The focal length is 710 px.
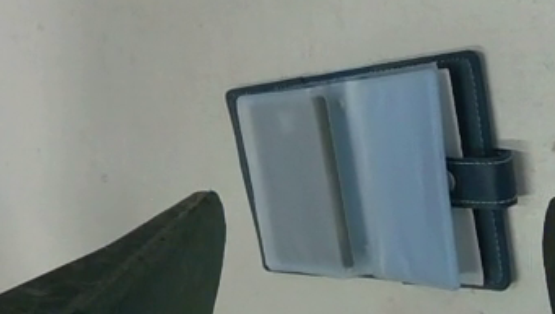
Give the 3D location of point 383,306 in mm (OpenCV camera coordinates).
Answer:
(54, 75, 356)

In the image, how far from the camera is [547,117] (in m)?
0.27

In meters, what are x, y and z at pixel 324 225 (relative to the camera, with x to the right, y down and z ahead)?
(0.025, 0.034, 0.359)

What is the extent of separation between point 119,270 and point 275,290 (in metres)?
0.32

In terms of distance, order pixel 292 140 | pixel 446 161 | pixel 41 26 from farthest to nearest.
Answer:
pixel 41 26 → pixel 292 140 → pixel 446 161

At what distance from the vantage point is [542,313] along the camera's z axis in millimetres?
291

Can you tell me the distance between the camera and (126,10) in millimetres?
461

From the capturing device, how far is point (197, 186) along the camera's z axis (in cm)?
44.6

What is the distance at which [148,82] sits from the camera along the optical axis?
1.507ft

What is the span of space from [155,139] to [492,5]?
0.25m

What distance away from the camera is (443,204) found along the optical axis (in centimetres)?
29.5

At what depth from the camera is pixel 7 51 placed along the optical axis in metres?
0.58

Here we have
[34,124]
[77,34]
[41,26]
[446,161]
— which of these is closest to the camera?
[446,161]

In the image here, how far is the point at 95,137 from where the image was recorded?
51.6cm

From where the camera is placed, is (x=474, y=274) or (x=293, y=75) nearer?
(x=474, y=274)

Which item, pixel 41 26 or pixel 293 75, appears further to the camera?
pixel 41 26

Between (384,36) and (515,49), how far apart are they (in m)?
0.07

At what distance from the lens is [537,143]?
0.28m

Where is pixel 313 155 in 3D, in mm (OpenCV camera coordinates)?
(19, -1, 354)

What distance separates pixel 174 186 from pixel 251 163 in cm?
8.7

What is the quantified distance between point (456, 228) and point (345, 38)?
0.11 metres

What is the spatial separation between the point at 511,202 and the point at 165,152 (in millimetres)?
245

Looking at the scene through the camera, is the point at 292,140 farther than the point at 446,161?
Yes
